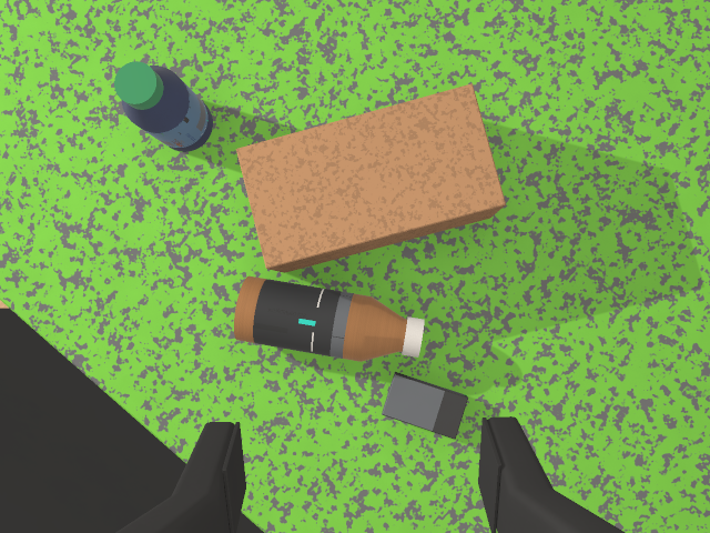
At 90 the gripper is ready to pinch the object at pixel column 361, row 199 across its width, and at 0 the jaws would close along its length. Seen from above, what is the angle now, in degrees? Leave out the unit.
14

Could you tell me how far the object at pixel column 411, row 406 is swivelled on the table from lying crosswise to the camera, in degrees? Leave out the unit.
18

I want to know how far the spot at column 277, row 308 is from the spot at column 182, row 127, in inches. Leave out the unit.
6.2

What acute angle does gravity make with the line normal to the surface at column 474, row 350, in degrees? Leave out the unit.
0

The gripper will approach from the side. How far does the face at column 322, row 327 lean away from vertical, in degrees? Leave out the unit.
84

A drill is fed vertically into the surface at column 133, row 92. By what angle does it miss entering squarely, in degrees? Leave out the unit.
0

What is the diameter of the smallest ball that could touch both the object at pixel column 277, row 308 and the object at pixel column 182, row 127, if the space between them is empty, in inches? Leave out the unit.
4.8

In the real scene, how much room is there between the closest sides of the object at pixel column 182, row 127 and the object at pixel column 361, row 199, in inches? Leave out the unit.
2.0

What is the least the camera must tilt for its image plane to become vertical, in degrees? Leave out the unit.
85

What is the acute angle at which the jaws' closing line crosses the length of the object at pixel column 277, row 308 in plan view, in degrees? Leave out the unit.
11

